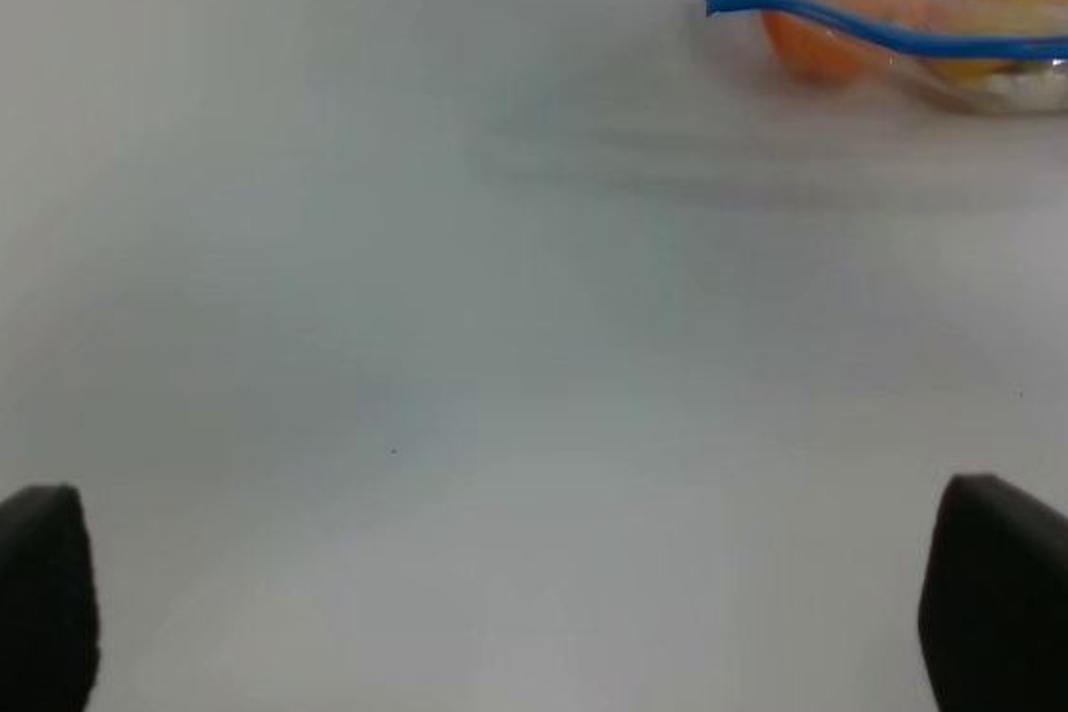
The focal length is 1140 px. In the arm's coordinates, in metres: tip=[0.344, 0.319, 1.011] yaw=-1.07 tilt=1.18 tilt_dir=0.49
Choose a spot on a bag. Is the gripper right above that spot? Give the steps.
Bag: pixel (904, 2)
Spot straight below the gripper: below the picture
Gap right in the picture ≈ 0.159 m
Gap up in the picture ≈ 0.315 m
Picture right, in the arm's axes = (cos(yaw), sin(yaw)) = (cos(-1.07), sin(-1.07)) = (0.480, -0.877)
Picture up, in the arm's axes = (-sin(yaw), cos(yaw)) = (0.877, 0.480)
Move = gap right * picture right + gap up * picture up = 0.159 * (0.480, -0.877) + 0.315 * (0.877, 0.480) = (0.353, 0.012) m
Goal = tip + move = (0.344, 0.319) + (0.353, 0.012) = (0.697, 0.331) m
Distance to move = sqrt(0.353^2 + 0.012^2) = 0.353 m
Lined up (within 0.02 m)? 0.353 >= 0.02, so no
